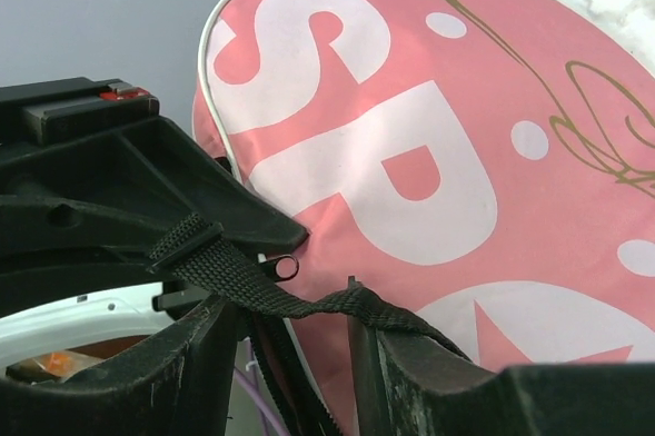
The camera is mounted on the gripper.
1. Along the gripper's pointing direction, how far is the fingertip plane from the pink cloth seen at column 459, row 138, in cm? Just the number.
7.0
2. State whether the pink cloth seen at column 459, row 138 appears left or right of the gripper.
right
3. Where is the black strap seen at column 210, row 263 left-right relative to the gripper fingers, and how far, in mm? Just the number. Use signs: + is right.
-26
